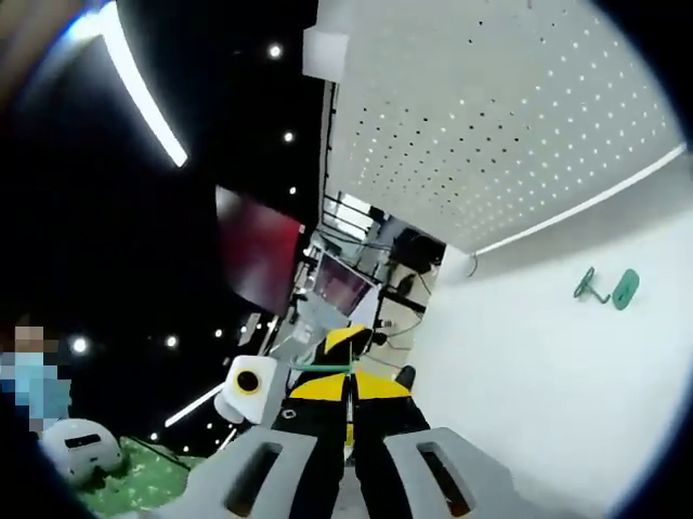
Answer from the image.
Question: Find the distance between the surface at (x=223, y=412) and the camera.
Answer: 18.1 cm

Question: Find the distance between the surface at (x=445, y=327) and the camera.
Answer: 48.1 cm

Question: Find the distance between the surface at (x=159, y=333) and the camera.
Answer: 248.5 cm

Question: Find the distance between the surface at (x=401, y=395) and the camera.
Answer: 8.0 cm

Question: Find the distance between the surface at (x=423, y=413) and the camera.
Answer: 37.8 cm

